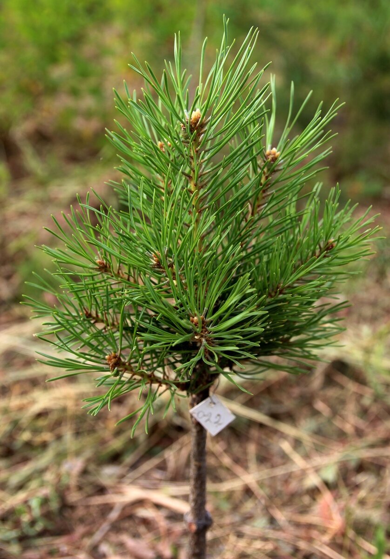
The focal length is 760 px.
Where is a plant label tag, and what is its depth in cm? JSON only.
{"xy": [212, 415], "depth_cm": 51.2}
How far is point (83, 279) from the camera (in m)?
0.467
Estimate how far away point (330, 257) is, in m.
0.477
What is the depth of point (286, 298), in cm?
46.1
